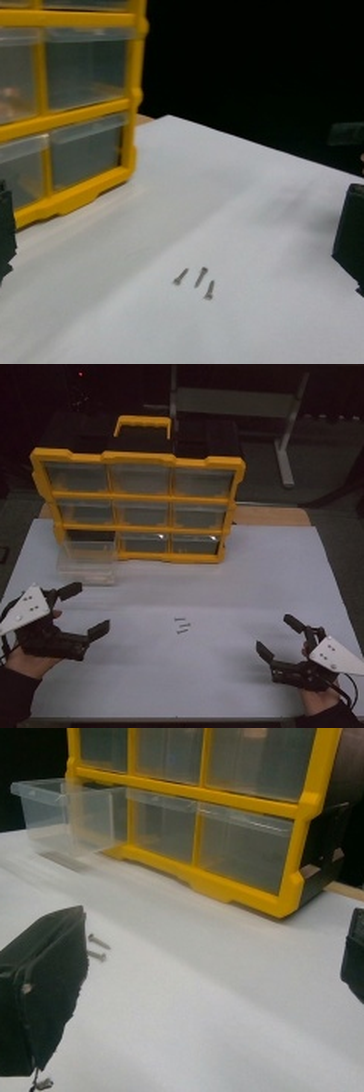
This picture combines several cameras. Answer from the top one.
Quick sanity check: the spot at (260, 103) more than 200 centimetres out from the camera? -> No.
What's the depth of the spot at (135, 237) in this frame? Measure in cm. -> Roughly 36 centimetres.
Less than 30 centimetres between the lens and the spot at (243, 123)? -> No.
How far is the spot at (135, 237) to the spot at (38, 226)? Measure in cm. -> Somewhere around 11 centimetres.
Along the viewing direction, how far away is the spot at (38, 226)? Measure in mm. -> I'd estimate 348 millimetres.
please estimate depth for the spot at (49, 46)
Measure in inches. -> Looks like 12 inches.
